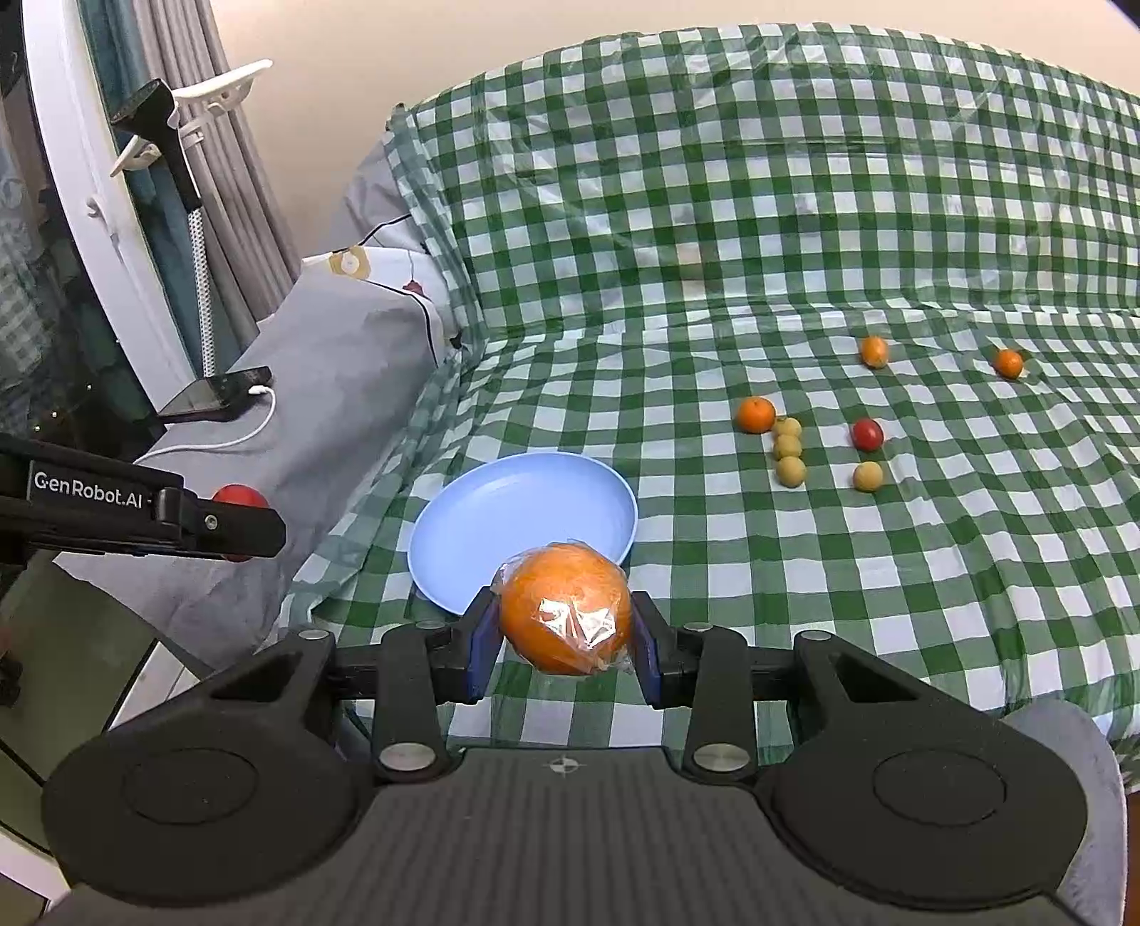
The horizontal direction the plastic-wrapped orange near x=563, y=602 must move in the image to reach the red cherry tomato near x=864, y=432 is right.
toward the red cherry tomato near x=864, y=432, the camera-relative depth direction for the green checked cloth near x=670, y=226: closer
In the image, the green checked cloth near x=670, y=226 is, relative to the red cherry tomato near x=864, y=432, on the left.
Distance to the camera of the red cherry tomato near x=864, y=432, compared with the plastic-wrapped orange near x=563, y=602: farther.
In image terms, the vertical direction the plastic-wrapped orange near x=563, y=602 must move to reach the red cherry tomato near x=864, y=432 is up.
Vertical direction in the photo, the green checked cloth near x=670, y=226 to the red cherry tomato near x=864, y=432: down.
